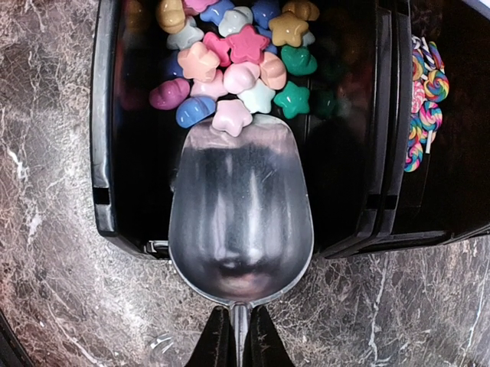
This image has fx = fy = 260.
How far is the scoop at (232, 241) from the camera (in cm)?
10.3
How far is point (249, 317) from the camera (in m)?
0.08
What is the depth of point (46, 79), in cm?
15.2
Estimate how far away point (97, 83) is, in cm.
8.4
